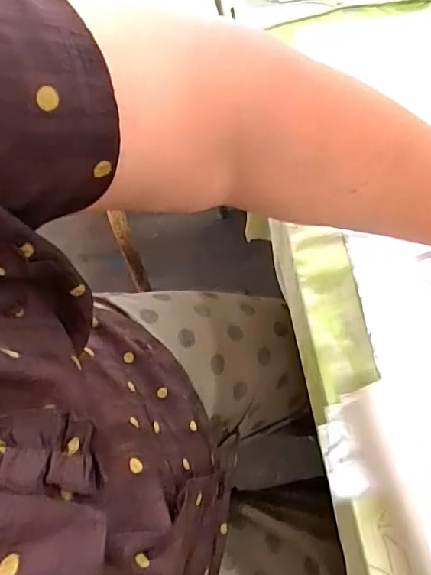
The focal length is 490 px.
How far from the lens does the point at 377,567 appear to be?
0.313 m

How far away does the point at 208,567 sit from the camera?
1.283 ft

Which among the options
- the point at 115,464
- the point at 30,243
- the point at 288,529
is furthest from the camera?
the point at 288,529

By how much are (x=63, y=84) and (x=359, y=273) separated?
0.896 feet

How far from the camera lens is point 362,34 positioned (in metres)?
0.461

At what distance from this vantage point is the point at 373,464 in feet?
1.077

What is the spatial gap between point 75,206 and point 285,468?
2.427 feet

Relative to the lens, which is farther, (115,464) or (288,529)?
(288,529)

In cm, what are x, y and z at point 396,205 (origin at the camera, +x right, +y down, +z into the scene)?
(10.5, -4.8, 26.9)

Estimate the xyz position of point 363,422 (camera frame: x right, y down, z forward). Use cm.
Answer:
(10.3, 8.9, 33.7)

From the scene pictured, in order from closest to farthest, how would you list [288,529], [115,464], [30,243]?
[30,243] < [115,464] < [288,529]

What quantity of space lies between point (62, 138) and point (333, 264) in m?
0.256

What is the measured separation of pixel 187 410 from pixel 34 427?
8.43 inches

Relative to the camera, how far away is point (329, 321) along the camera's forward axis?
0.366m

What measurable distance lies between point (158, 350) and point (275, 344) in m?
0.153

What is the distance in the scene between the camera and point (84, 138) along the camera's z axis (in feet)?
0.598

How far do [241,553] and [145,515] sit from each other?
26.1 cm

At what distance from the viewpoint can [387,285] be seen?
37.5 cm

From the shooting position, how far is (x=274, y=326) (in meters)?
0.558

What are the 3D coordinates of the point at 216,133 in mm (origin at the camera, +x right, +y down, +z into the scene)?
(1, -72, 220)

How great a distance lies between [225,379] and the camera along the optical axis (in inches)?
20.40

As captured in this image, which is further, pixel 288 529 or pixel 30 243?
pixel 288 529
